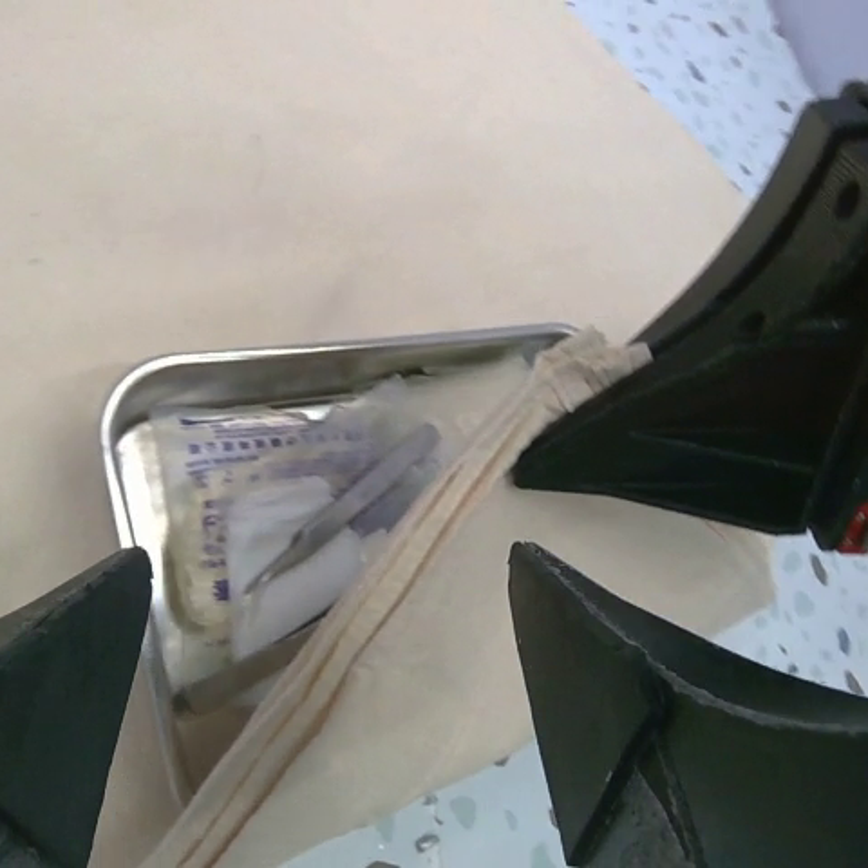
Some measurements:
Measured along the approach axis, the fingertips are short of the small steel tray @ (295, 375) by 4.9 inches.
Right now, the cloth @ (400, 700) is 3.3 inches from the gripper tips.
The side-to-side move that centers the gripper on the small steel tray is 0.8 inches left.
